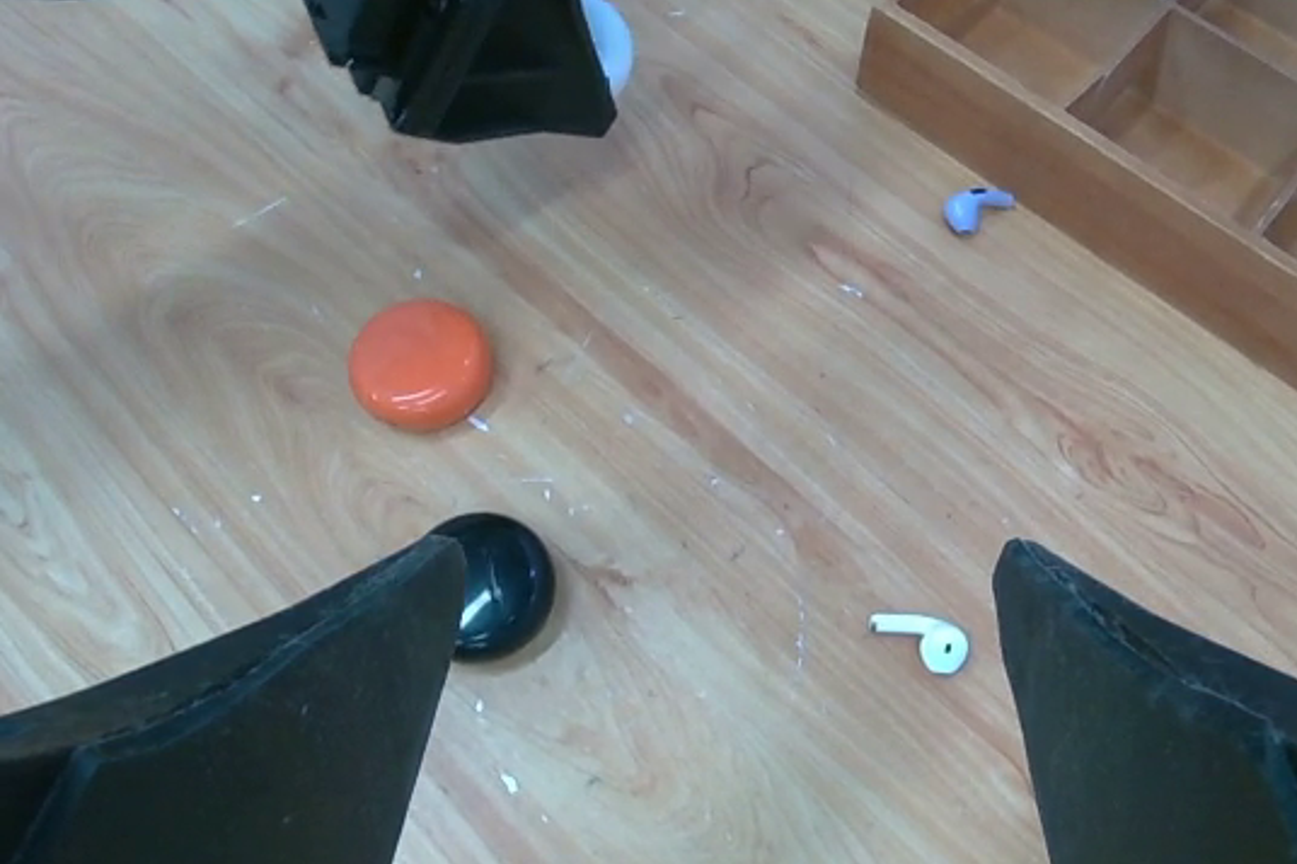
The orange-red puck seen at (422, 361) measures 4.9 cm across.
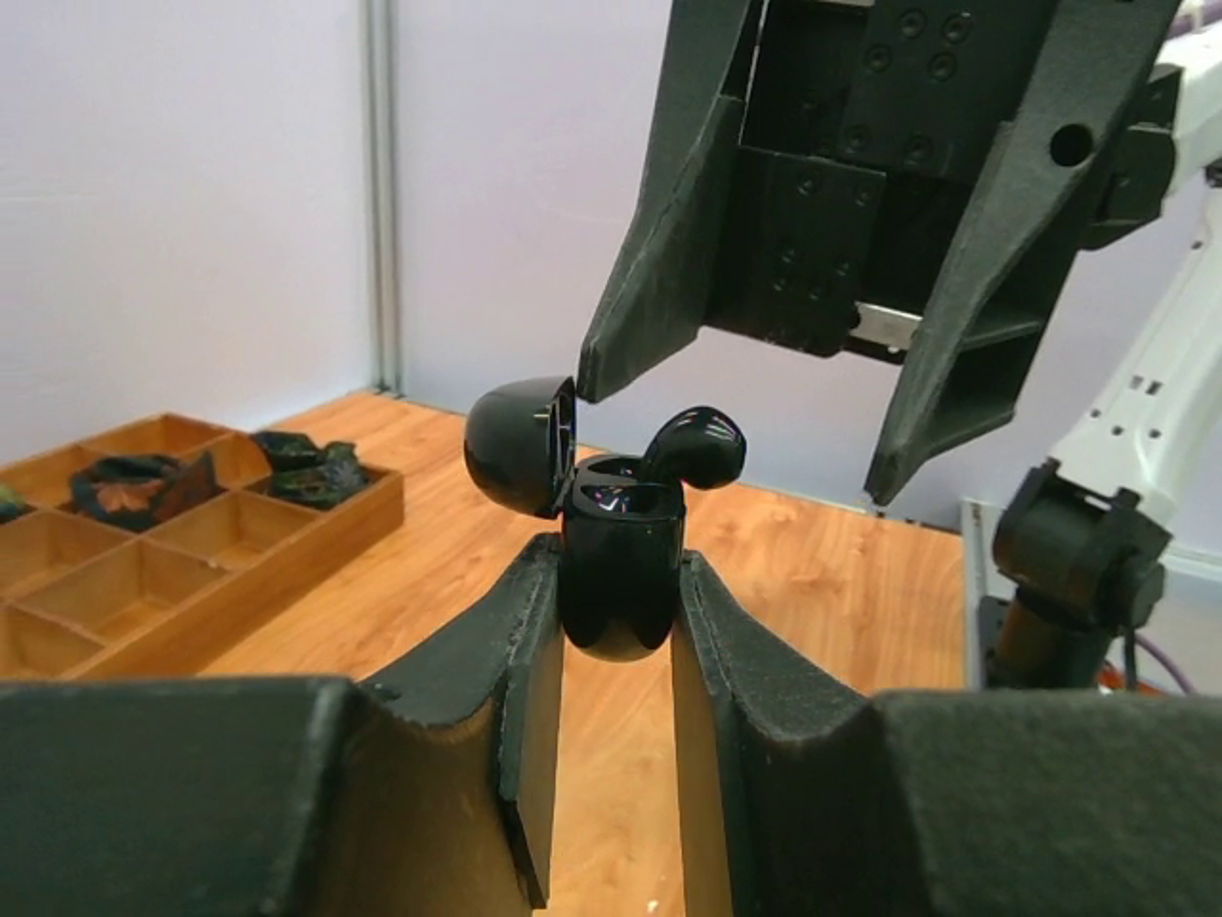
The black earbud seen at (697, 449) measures 1.7 cm across.
